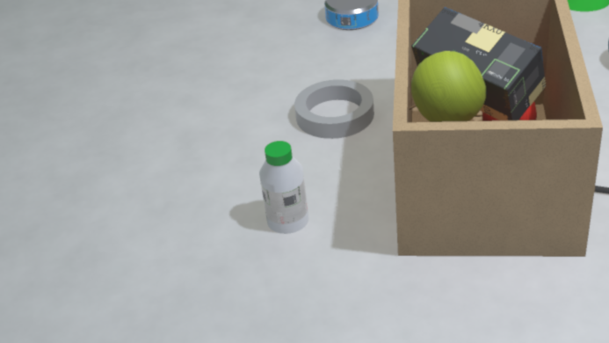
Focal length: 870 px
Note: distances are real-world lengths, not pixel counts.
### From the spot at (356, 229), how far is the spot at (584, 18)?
I get 0.57 m.

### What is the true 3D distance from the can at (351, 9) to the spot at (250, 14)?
Just about 0.19 m.

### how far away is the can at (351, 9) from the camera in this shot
Somewhere near 1.35 m.

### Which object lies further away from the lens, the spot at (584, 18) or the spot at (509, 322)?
Probably the spot at (584, 18).

